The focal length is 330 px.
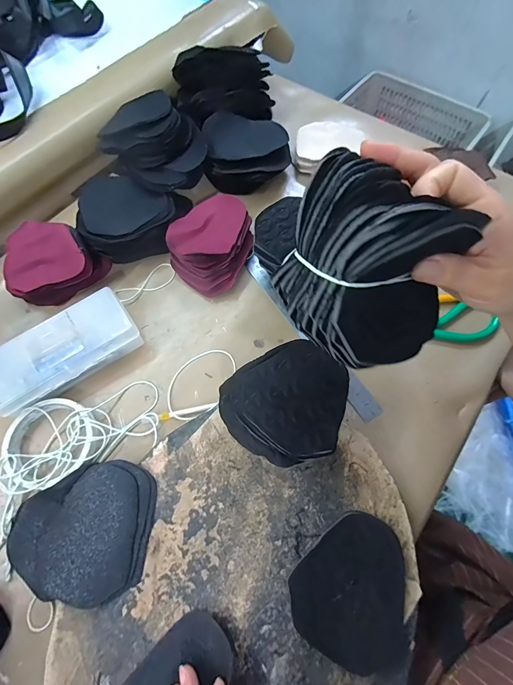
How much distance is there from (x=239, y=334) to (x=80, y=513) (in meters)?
0.247

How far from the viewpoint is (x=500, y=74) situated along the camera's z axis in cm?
103.2

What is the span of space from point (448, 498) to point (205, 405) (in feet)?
2.942

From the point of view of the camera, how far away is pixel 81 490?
323mm

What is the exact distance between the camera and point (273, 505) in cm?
31.6

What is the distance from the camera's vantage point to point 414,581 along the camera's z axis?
28.5 centimetres

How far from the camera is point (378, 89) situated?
4.030 ft

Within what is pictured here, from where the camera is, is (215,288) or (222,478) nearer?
(222,478)

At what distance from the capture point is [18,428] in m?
0.356

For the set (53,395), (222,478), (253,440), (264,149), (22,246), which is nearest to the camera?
(253,440)

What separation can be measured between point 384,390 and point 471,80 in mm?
1299

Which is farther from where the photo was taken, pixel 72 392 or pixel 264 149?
pixel 264 149

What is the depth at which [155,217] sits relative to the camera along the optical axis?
422 mm

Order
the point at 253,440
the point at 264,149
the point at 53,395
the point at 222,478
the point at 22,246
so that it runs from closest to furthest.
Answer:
the point at 253,440 → the point at 222,478 → the point at 53,395 → the point at 22,246 → the point at 264,149

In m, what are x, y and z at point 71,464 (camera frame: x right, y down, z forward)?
(-0.188, 0.124, 0.333)

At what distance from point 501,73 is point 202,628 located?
5.085ft

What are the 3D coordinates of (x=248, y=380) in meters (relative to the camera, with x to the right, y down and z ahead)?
(-0.008, 0.036, 0.307)

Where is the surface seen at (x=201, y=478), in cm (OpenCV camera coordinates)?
(-5.5, 13.6, 32.8)

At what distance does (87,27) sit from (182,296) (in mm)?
482

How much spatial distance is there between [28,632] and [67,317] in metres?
0.295

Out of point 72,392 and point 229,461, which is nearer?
point 229,461

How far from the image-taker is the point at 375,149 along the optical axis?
0.210 meters

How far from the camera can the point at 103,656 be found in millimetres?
272
